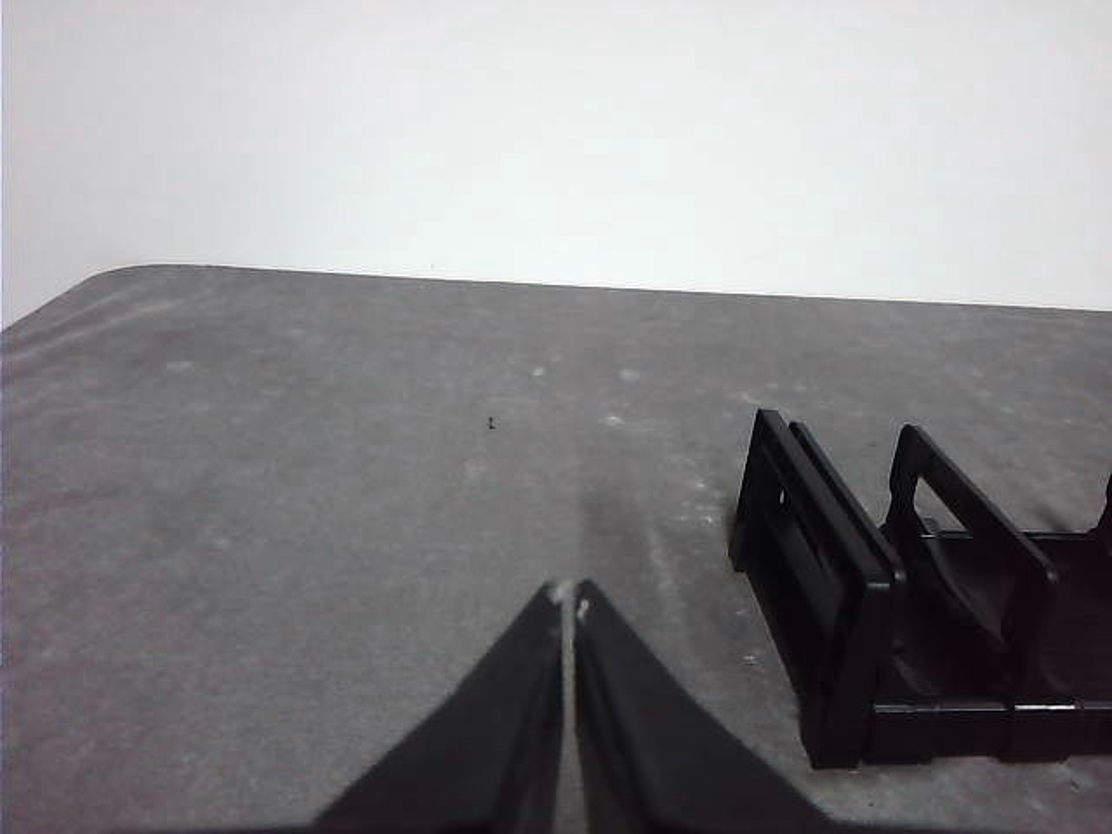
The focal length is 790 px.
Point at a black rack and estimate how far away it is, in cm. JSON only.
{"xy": [928, 642], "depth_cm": 32.5}
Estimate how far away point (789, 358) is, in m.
0.605
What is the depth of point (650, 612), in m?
0.336
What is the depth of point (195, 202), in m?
0.689
